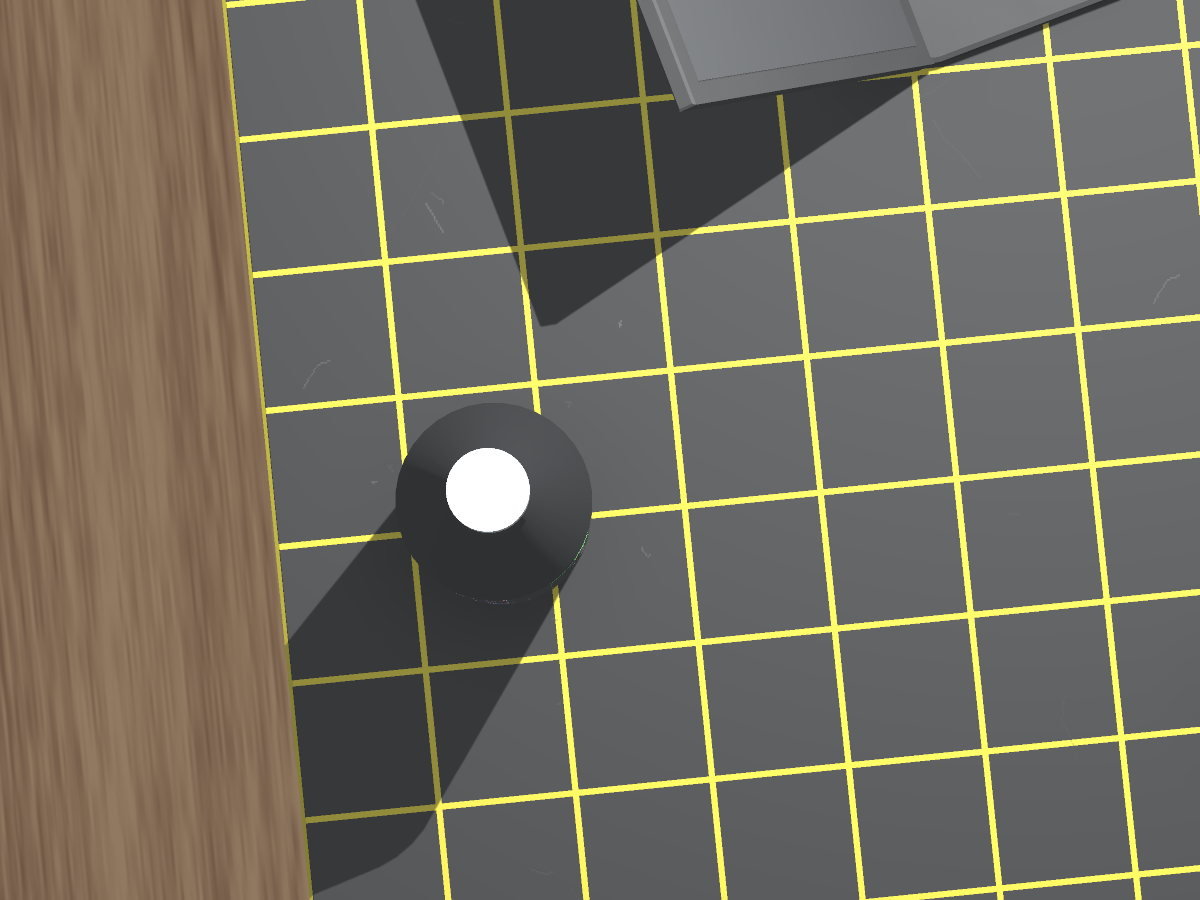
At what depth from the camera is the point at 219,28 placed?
2695 mm

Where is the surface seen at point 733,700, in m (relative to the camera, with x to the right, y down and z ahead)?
(0.057, 0.107, 1.835)

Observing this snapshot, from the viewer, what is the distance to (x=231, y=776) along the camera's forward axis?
2673 mm

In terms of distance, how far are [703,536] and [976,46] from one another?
240 millimetres

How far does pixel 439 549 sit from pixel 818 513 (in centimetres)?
26.2

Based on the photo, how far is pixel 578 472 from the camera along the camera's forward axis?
64.74 inches

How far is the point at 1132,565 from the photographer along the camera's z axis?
1.839m

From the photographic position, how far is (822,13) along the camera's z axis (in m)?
1.766

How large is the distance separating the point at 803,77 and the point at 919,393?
17.5 centimetres

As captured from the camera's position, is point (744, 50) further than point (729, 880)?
No

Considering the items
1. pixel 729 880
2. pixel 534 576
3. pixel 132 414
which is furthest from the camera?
pixel 132 414

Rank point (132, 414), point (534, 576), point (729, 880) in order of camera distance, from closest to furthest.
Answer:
point (534, 576)
point (729, 880)
point (132, 414)

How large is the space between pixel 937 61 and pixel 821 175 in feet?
0.228

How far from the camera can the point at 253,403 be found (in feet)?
8.807

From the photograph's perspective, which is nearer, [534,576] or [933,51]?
[534,576]

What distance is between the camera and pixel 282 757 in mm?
2674

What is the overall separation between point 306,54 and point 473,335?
14.1 centimetres

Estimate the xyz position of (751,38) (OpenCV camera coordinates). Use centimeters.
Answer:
(6.0, -16.4, 170.7)

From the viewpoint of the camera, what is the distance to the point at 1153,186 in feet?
6.057

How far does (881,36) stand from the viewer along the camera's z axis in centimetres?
180.3

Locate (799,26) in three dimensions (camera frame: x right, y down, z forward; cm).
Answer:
(8.1, -17.2, 174.5)

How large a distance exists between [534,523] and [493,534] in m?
0.036
